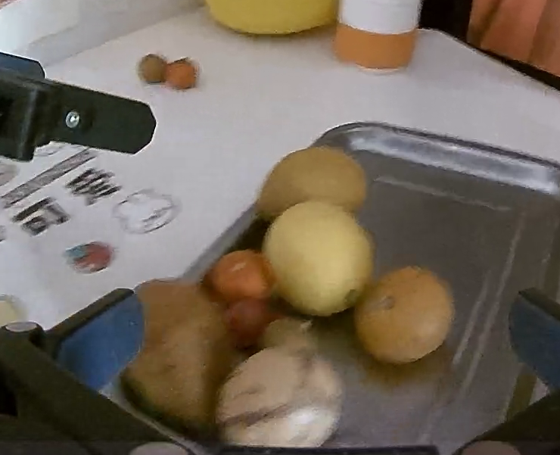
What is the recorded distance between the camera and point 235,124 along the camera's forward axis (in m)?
0.462

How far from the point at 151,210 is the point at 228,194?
0.054 meters

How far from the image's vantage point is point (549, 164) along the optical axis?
376 mm

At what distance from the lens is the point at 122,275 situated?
33.0 cm

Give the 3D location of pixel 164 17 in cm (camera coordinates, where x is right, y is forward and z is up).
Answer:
(-14.1, 63.3, 24.6)

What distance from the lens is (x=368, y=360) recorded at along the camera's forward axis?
0.283 m

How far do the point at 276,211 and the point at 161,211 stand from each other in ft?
0.280

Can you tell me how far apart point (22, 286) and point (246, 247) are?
0.140m

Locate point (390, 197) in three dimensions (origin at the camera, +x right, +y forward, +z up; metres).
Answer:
(0.076, 0.385, 0.020)

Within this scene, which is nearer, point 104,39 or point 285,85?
point 285,85

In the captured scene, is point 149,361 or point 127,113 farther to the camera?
point 149,361

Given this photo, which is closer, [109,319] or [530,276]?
[109,319]

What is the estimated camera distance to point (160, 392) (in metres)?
0.240

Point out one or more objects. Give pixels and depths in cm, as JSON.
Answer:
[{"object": "small tangerine", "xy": [242, 274], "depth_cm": 30.2}, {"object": "brownish pear-like fruit", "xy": [176, 352], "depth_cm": 23.9}, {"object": "metal tray", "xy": [479, 166], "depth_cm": 39.9}]

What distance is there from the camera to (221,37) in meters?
0.594

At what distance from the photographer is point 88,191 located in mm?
388

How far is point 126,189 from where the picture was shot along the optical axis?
391 mm

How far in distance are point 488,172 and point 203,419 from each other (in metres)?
0.274
